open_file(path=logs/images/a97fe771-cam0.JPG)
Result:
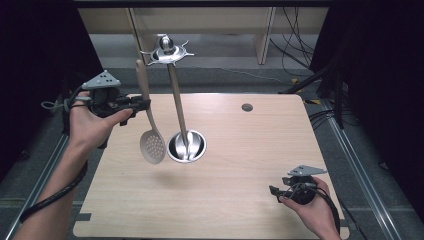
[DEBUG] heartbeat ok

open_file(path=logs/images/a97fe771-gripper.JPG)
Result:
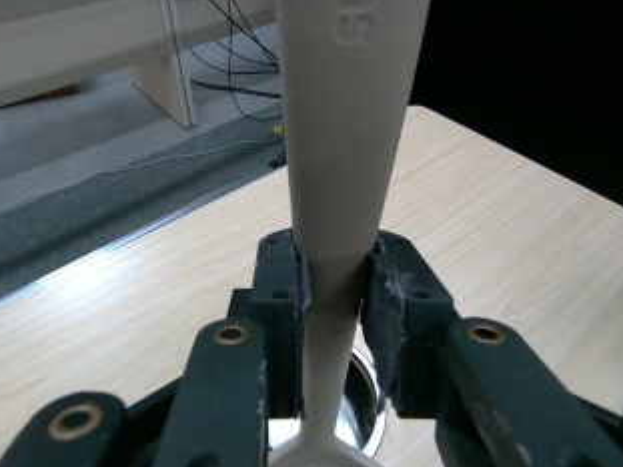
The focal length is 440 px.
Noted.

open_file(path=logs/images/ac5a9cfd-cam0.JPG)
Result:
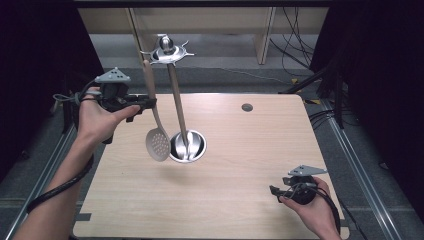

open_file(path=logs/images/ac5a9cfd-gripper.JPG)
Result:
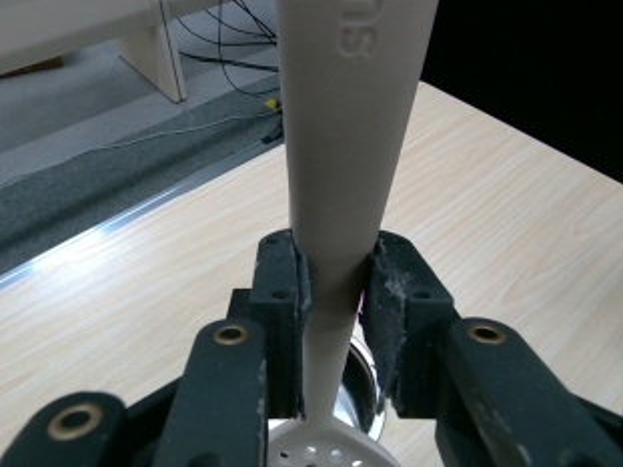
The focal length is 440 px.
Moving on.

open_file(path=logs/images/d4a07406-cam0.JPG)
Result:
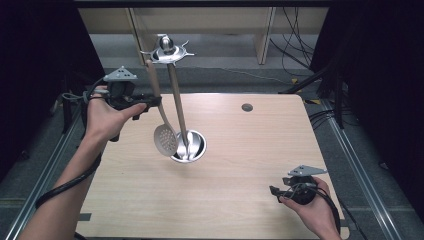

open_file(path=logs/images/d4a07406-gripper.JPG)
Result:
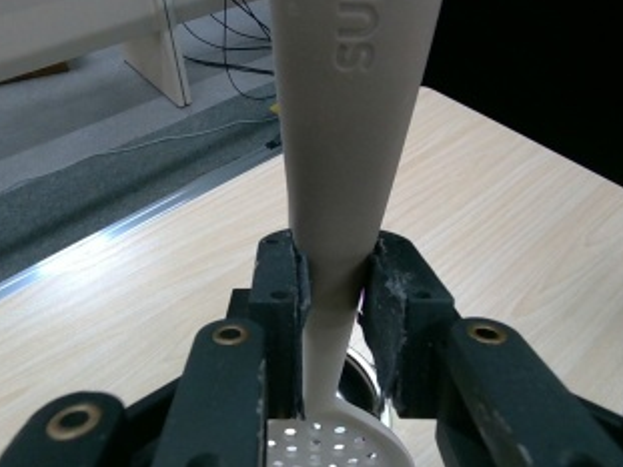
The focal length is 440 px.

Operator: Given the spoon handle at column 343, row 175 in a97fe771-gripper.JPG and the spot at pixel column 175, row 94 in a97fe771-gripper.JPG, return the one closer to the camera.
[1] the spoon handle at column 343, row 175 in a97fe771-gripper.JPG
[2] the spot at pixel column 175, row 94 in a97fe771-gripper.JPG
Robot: 1
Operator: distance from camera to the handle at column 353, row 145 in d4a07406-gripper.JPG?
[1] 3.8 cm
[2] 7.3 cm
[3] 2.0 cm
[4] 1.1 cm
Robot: 2
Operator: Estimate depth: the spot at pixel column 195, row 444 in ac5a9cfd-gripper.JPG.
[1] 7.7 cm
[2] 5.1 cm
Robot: 2
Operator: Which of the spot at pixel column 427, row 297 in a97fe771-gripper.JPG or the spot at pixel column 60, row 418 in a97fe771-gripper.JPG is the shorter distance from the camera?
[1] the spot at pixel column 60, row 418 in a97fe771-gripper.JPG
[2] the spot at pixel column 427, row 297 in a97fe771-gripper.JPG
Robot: 1
